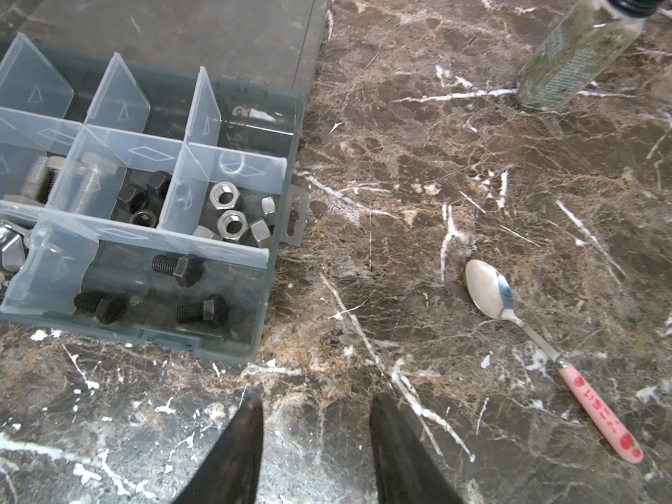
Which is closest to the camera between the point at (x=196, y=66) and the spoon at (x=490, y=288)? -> the spoon at (x=490, y=288)
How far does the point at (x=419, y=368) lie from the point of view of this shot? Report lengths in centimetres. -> 23.2 centimetres
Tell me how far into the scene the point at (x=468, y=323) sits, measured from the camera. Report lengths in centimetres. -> 24.7 centimetres
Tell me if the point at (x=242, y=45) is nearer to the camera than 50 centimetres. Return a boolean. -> true
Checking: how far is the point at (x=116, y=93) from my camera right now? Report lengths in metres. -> 0.212 metres
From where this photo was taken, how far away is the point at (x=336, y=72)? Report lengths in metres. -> 0.298 metres
